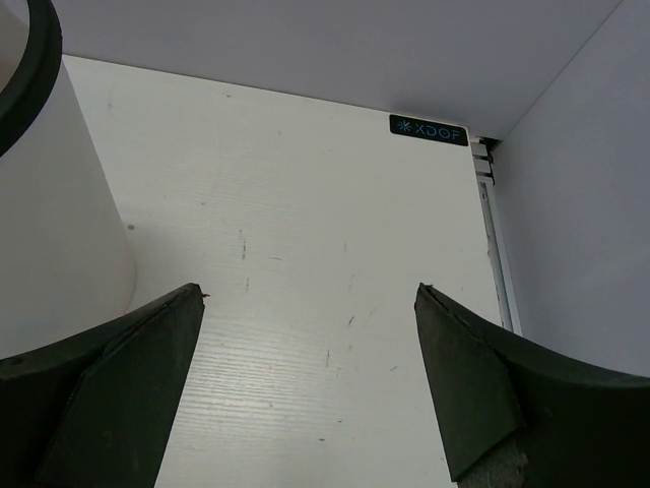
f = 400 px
1. Robot, how far are your fingertips from the small black label near <404, 126>? Measure in cm. Answer in a sentence.
From the end effector fingertips to the small black label near <404, 126> it is 43.1 centimetres.
